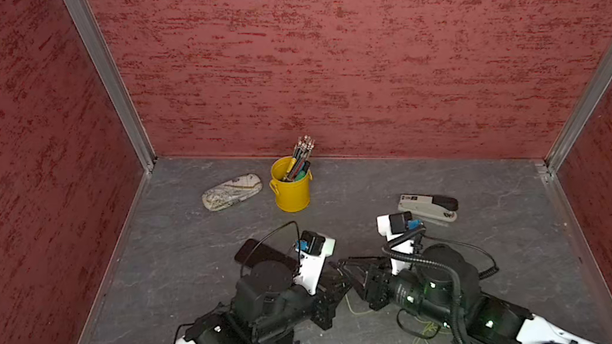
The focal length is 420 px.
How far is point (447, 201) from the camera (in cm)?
110.0
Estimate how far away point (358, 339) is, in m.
0.898
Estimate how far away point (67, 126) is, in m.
0.902
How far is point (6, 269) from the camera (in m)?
0.733
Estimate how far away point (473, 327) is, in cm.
56.7
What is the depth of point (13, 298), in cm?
74.3
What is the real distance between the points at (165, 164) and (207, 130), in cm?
17.3
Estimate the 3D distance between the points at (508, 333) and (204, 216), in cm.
80.3
